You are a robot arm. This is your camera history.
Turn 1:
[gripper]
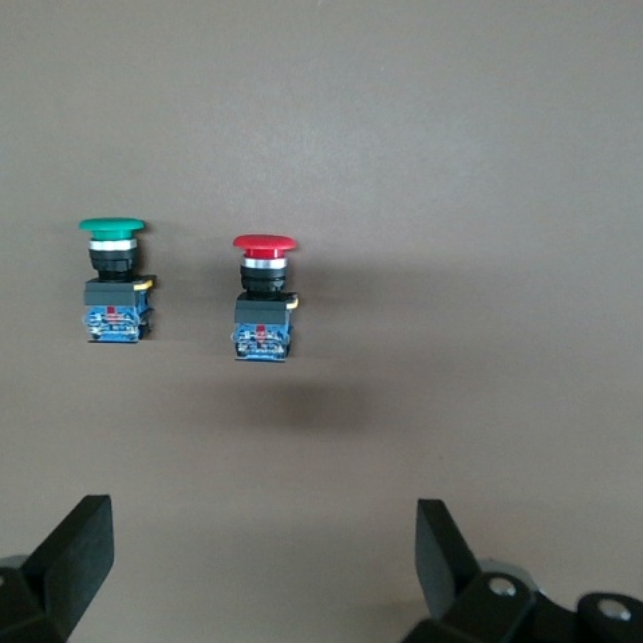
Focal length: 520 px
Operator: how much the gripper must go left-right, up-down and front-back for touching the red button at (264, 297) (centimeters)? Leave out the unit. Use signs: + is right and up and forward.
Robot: -1.2, 5.6, 17.0
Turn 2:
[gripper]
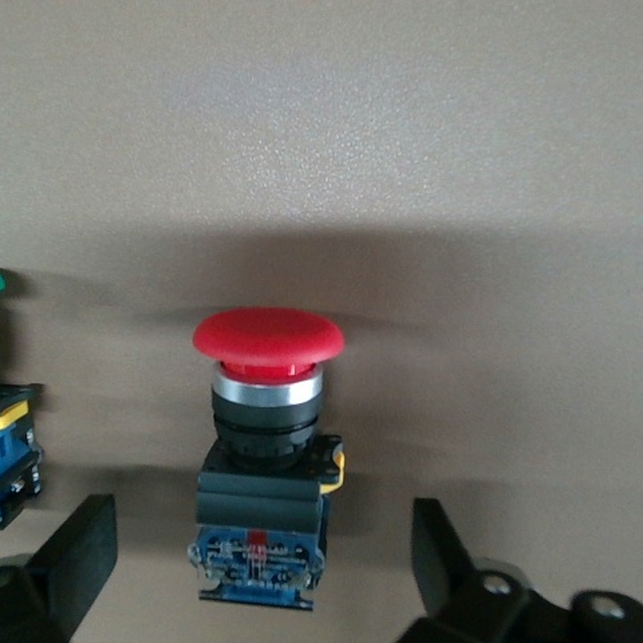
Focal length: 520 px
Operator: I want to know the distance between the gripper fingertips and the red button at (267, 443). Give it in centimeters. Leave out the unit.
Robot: 4.3
